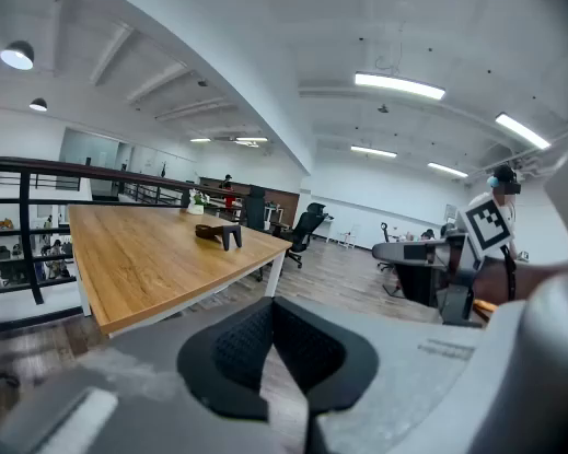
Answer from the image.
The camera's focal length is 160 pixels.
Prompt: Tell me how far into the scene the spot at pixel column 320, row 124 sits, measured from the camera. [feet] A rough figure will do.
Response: Roughly 13ft

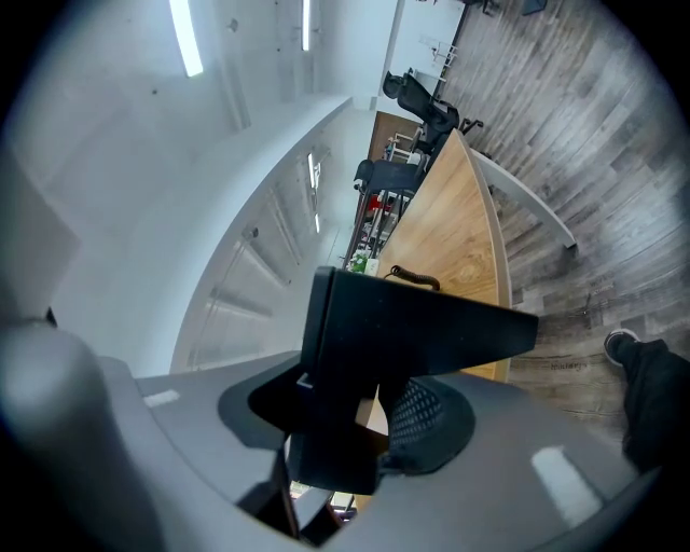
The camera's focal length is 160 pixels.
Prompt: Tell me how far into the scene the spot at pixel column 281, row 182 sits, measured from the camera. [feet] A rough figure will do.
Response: Roughly 13ft

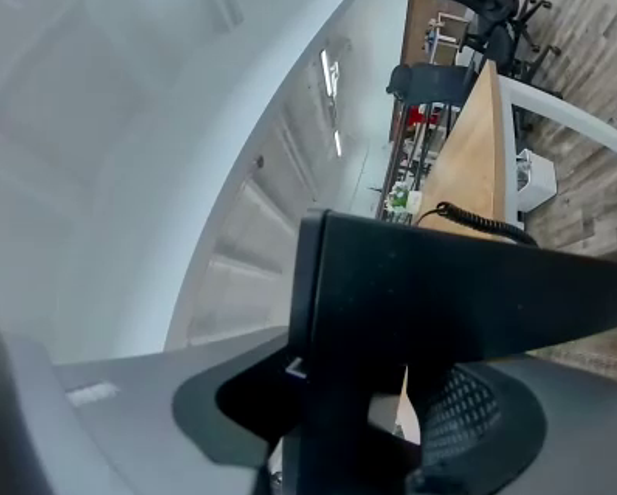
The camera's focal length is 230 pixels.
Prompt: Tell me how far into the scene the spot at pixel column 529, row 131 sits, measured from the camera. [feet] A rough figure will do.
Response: Roughly 3ft

